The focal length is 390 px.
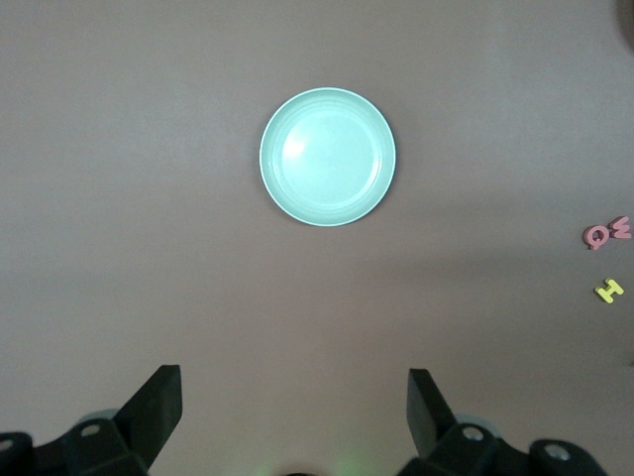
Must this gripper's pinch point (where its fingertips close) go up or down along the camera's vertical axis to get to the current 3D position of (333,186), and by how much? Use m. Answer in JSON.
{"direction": "up", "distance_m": 0.147}

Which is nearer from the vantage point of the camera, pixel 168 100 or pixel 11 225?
pixel 168 100

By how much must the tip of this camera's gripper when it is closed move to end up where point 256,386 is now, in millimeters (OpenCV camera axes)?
(-101, 188, 502)

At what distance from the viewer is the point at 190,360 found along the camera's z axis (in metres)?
0.66

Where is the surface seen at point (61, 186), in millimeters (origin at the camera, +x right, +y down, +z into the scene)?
(-411, -88, 606)

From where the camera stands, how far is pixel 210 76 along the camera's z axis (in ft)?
1.86

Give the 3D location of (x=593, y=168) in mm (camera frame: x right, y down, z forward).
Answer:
(418, -113, 580)

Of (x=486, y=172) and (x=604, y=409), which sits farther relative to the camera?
(x=604, y=409)

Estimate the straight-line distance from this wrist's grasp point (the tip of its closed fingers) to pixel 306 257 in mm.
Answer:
456

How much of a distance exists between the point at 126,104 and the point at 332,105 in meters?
0.31

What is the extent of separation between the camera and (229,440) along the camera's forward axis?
27.12 inches

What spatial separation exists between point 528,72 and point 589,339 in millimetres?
442

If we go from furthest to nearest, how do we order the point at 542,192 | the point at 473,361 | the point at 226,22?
1. the point at 473,361
2. the point at 542,192
3. the point at 226,22

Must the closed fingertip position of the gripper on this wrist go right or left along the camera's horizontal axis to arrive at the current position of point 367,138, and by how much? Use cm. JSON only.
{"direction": "right", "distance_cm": 8.0}

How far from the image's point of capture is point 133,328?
2.134 feet

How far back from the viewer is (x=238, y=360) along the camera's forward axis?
0.66 meters

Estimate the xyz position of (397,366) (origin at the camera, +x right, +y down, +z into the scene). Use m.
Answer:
(0.132, 0.211, 0.652)

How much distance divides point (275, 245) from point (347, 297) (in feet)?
0.47

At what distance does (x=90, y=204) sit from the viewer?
61.1 centimetres

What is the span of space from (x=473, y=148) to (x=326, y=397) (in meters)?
0.47

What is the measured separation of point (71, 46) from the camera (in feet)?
1.85

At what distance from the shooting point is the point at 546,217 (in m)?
0.60

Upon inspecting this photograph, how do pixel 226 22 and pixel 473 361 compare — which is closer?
pixel 226 22

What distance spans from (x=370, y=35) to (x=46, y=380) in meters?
0.79

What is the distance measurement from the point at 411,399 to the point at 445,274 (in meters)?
0.50

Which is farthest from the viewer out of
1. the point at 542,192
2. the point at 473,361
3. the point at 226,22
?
the point at 473,361

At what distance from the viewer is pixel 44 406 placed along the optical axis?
0.68 m
